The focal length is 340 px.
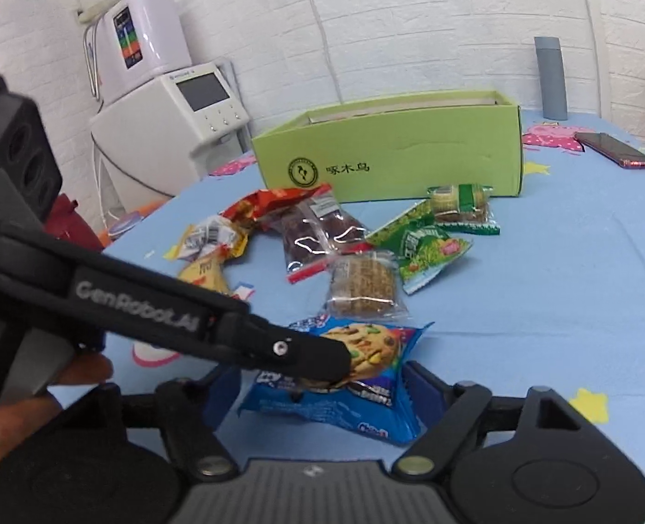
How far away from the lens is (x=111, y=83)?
773mm

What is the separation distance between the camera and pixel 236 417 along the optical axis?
0.166 m

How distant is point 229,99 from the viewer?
2.858 feet

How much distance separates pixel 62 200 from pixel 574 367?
0.778 m

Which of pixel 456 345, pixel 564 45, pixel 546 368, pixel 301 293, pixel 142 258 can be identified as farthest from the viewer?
pixel 564 45

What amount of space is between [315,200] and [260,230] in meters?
0.083

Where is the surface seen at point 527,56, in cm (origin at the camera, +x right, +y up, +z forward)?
(46.8, 47.9, 58.0)

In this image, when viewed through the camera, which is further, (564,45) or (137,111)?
(137,111)

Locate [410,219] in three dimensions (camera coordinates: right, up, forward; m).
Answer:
(0.068, 0.033, 0.258)

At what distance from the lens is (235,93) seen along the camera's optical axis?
900 millimetres

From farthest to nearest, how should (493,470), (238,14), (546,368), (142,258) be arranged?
(238,14), (142,258), (546,368), (493,470)

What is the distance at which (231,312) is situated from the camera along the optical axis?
9.0cm

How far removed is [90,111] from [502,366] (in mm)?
1321

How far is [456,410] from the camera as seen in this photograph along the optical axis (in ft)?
0.250

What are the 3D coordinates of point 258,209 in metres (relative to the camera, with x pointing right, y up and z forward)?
(-0.061, 0.051, 0.324)

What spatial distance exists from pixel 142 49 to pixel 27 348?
916 mm

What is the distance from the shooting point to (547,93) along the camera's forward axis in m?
0.546

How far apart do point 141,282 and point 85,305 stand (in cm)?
1.7

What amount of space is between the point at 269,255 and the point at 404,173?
0.507 feet

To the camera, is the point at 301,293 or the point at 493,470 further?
the point at 301,293

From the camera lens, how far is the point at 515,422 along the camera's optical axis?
0.075m

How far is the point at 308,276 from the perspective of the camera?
10.41 inches
